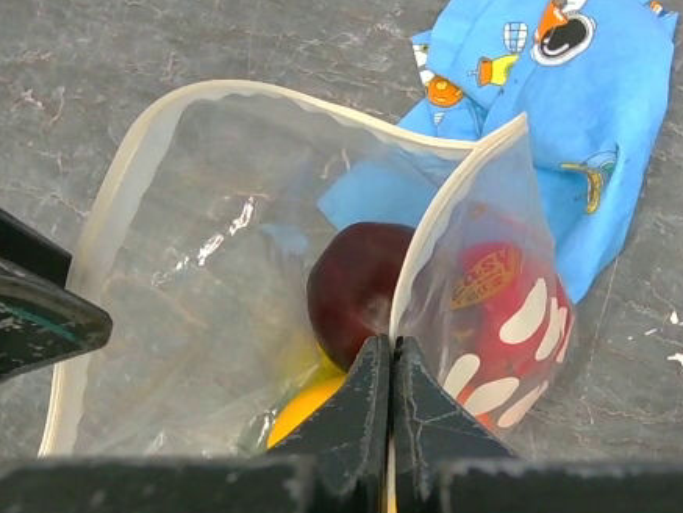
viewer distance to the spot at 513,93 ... 15 inches.
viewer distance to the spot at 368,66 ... 17 inches.
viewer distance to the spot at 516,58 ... 15 inches.
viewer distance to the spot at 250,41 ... 18 inches.
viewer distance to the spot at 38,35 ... 19 inches.
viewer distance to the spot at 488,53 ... 15 inches.
